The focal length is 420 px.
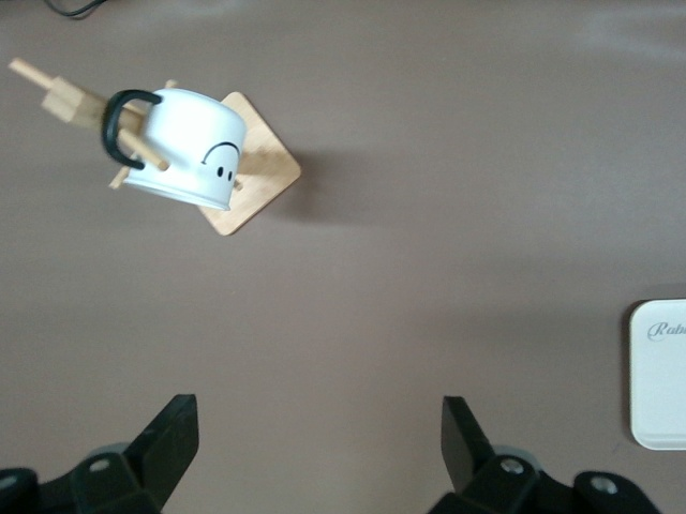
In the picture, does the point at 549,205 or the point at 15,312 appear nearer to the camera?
the point at 549,205

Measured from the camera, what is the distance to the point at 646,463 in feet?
2.01

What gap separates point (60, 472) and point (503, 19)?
3.343 feet

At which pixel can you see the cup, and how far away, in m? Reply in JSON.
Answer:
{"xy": [183, 144], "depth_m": 0.347}

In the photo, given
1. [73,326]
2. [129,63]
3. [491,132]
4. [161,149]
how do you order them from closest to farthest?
[161,149], [491,132], [129,63], [73,326]

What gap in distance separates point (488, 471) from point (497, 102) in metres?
0.59

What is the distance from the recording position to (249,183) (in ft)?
2.07

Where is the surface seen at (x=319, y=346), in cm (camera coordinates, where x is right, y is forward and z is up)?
(-4.1, 64.9, -13.3)

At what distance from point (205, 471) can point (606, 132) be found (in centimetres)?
81.1

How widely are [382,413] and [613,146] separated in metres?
0.52

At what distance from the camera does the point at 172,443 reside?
129mm

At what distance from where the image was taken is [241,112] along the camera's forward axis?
621mm

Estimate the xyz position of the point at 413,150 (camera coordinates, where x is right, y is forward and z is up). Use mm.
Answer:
(98, 610, 163)

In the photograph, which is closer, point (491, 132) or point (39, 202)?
point (491, 132)

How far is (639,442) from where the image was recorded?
1.965 feet

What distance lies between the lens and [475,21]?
58.6cm

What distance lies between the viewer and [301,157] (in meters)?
0.63

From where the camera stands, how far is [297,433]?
666mm
